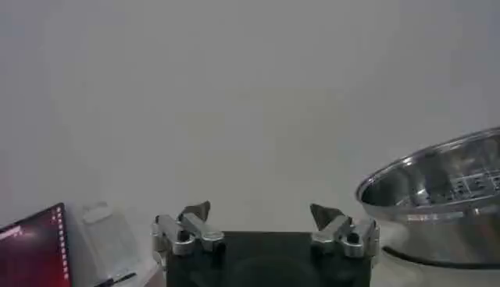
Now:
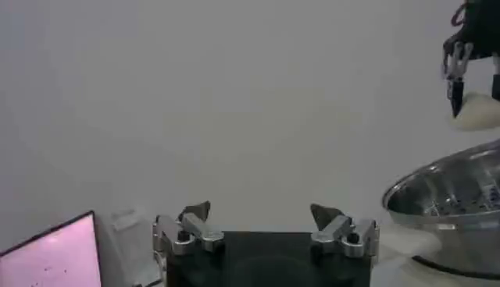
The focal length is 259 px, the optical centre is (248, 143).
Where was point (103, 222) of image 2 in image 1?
[73, 215]
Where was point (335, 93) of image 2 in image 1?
[315, 85]
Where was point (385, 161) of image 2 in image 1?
[362, 154]
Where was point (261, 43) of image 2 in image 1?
[241, 31]
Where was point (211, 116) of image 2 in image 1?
[188, 105]
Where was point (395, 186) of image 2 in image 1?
[369, 179]
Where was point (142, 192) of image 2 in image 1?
[115, 183]
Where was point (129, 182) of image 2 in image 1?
[101, 172]
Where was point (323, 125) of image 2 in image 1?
[303, 117]
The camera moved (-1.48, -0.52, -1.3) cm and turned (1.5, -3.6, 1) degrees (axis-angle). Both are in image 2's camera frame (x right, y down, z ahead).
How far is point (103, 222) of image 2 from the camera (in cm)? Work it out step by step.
Same point in image 1: (73, 215)
Lens distortion: small
With the camera's turn undone = (73, 215) rotated by (-1.5, 3.6, -1) degrees = (96, 222)
Shift in x = 96 - 103 = -7 px, too small to triangulate
Estimated depth ≈ 76.0 cm
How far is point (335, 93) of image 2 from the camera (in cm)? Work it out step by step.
Same point in image 1: (315, 85)
Lens distortion: small
With the camera's turn undone = (315, 85) rotated by (-1.5, 3.6, -1) degrees = (331, 90)
Shift in x = 331 - 335 = -4 px, too small to triangulate
Estimated depth ≈ 66.6 cm
